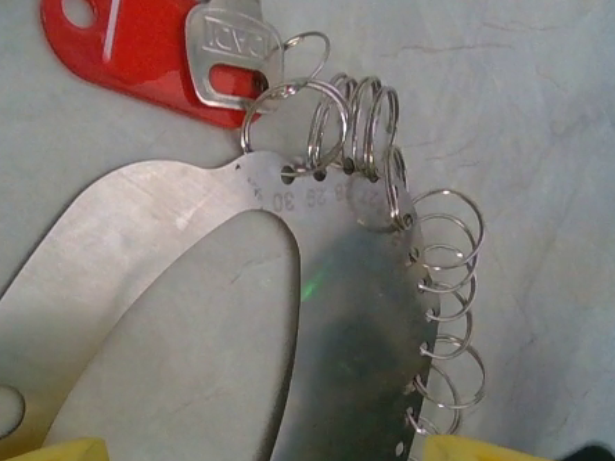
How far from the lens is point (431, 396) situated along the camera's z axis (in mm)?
170

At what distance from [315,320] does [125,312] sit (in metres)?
0.050

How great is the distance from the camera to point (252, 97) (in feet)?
0.383

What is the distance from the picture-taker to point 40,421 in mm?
88

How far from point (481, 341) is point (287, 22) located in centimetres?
12.5

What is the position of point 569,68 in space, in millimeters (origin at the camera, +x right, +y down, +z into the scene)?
(106, -66, 234)

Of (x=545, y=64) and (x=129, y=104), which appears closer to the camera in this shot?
(x=129, y=104)

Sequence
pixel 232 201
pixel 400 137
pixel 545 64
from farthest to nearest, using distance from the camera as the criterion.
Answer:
pixel 545 64
pixel 400 137
pixel 232 201

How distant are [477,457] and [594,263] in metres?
0.210

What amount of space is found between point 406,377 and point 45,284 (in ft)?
0.354

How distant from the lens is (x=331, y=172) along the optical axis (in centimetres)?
13.7

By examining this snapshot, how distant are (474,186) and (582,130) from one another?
0.301ft

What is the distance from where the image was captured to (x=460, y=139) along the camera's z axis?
17.8cm

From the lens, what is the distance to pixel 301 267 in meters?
0.130

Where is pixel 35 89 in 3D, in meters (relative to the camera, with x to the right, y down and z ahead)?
(-0.045, -0.024, 0.088)

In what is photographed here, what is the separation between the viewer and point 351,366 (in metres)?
0.143

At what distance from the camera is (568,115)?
0.234 meters

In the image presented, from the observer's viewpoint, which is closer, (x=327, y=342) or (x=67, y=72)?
(x=67, y=72)

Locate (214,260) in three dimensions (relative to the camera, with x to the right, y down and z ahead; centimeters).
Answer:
(-2.0, 0.6, 11.3)

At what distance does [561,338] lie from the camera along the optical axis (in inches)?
9.38

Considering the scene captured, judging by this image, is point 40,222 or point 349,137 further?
point 349,137

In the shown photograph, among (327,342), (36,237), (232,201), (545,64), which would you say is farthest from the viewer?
(545,64)

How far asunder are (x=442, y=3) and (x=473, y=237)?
73mm
